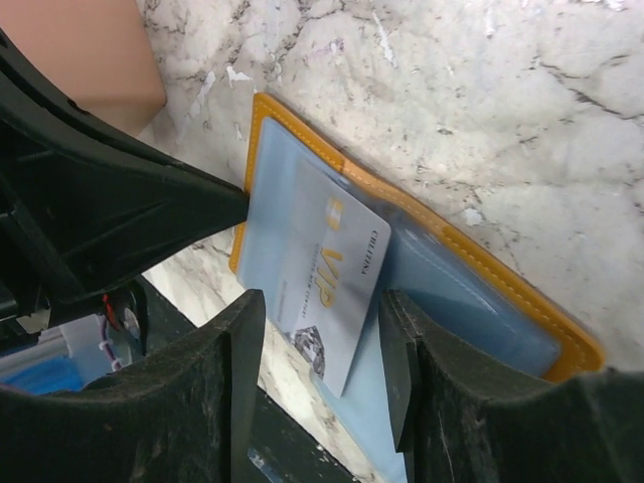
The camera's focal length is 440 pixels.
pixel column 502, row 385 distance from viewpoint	6.8 cm
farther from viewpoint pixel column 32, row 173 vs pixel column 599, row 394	Pixel column 32, row 173
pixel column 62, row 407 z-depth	4.3 cm
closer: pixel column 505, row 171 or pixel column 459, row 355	Pixel column 459, row 355
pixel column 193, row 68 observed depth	22.8 cm
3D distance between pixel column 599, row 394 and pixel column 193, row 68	23.7 cm
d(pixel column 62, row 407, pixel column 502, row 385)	6.0 cm
